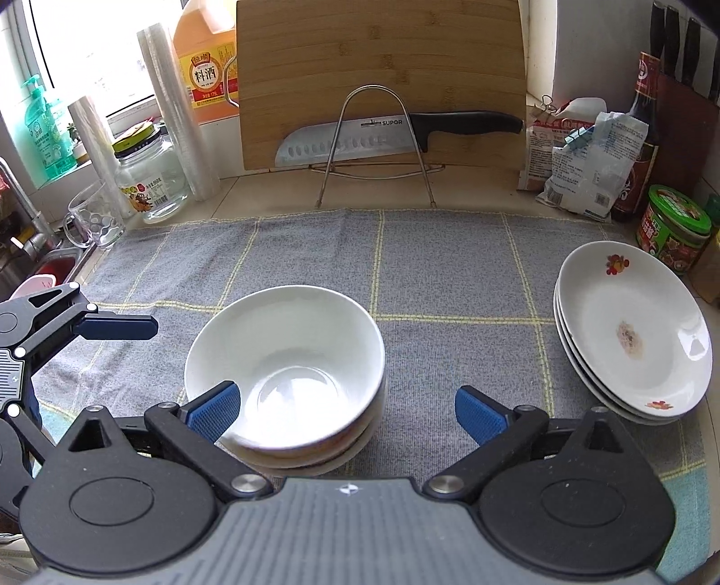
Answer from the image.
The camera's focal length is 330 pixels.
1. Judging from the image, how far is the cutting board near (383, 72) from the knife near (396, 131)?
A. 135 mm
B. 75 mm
B
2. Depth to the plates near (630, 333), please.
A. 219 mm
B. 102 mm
A
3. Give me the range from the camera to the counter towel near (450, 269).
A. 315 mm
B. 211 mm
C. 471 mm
A
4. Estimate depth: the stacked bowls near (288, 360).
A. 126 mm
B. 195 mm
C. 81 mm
B
